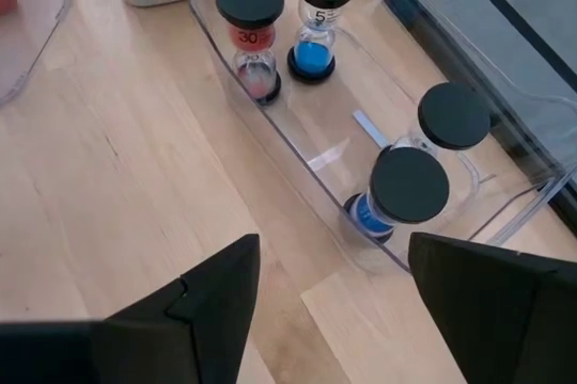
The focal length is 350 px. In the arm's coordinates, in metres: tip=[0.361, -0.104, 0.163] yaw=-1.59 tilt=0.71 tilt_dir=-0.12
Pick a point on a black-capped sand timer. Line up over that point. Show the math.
Black-capped sand timer: pixel (249, 15)
Going straight down, the gripper lands at: (302, 288)
Gap right in the picture ≈ -0.042 m
Gap up in the picture ≈ 0.164 m
Picture right, in the arm's axes = (cos(yaw), sin(yaw)) = (cos(-1.59), sin(-1.59)) = (-0.019, -1.000)
Picture up, in the arm's axes = (-sin(yaw), cos(yaw)) = (1.000, -0.019)
Move = gap right * picture right + gap up * picture up = -0.042 * (-0.019, -1.000) + 0.164 * (1.000, -0.019) = (0.165, 0.039) m
New position = tip + move = (0.361, -0.104) + (0.165, 0.039) = (0.526, -0.065) m
Length of the move = sqrt(0.165^2 + 0.039^2) = 0.170 m
Lined up before moving (within 0.02 m)? 0.170 >= 0.02, so no
